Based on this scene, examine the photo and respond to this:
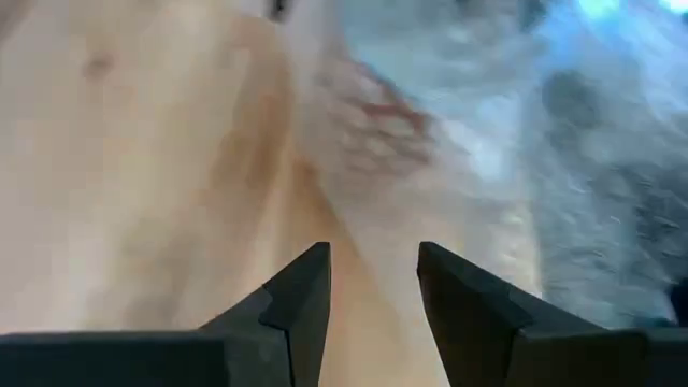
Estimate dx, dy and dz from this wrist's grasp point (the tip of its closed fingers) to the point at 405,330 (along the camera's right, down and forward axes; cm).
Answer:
(2.5, 6.0, 9.6)

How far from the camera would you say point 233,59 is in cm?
24.3

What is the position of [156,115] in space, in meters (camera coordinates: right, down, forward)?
(-0.115, -0.049, 0.209)

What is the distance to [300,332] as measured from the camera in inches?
2.45

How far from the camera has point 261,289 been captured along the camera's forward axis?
0.235 feet

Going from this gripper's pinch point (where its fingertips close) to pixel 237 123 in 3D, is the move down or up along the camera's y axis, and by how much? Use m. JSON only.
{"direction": "up", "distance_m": 0.067}

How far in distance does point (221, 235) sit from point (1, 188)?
0.105 metres

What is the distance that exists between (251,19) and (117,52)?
3.74 inches

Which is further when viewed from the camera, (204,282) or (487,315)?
(204,282)

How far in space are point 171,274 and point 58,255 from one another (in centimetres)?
5.1

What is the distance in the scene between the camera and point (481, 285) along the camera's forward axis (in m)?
0.074

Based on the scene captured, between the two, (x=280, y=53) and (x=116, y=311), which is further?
(x=280, y=53)

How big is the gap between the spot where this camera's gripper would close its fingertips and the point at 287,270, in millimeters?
37

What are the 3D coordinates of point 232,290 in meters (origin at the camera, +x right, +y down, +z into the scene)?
(-0.061, 0.050, 0.184)

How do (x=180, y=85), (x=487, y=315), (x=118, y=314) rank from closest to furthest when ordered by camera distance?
(x=487, y=315), (x=118, y=314), (x=180, y=85)

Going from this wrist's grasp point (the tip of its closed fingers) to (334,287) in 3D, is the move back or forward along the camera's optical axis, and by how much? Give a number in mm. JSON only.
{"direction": "forward", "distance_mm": 93}

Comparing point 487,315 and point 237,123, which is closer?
point 487,315

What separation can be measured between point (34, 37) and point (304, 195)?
0.183m

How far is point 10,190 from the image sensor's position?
6.64 inches

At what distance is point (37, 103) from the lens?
0.620 feet

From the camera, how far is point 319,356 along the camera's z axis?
3.40 inches

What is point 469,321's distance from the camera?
0.239ft

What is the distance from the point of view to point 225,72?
0.778 ft

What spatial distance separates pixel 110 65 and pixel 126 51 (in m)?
0.015

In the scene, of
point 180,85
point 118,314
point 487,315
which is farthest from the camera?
point 180,85

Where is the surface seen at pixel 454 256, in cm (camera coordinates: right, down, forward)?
(2.8, 1.6, 9.2)

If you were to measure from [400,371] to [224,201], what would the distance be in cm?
14.0
